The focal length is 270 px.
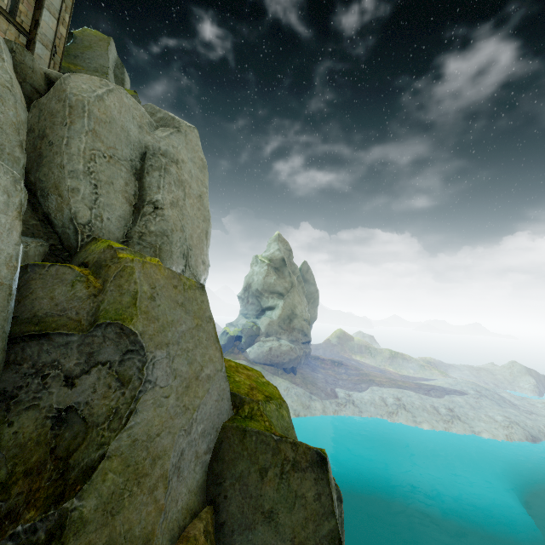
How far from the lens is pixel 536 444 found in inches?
1464

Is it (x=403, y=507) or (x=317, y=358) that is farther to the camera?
(x=317, y=358)

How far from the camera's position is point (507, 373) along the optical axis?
2808 inches

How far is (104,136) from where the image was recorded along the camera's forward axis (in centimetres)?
984

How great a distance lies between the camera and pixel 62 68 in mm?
14961

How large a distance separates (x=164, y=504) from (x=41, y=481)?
2439mm

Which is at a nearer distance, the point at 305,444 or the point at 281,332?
the point at 305,444

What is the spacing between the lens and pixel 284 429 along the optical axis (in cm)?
991

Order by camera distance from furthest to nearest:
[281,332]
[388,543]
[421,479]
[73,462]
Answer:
[281,332] → [421,479] → [388,543] → [73,462]

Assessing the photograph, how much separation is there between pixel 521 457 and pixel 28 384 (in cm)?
5282

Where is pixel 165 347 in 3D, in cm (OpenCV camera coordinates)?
(-285, 199, 727)

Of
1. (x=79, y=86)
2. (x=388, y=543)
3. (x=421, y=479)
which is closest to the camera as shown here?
(x=79, y=86)

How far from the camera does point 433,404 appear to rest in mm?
43438

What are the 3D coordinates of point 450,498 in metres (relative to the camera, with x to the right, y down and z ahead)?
(18.43, 23.36, 28.16)

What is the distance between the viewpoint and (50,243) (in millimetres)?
8758

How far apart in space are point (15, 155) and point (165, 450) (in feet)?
29.8

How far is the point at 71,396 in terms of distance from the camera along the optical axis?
618 centimetres

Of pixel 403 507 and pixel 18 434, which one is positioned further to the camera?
pixel 403 507

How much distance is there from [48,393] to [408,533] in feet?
122

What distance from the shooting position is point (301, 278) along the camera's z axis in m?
65.0

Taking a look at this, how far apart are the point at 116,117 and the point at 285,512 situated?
558 inches

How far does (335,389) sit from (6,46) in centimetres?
5028

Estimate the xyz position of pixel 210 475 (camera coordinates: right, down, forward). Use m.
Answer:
(-1.68, 5.53, 7.42)
